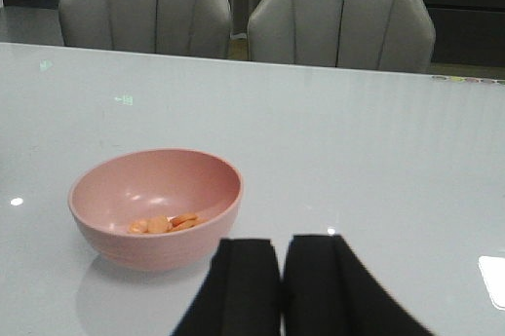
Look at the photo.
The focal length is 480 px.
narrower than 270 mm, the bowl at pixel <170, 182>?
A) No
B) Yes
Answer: B
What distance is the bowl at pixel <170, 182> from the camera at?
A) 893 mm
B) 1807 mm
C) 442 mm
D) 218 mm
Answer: C
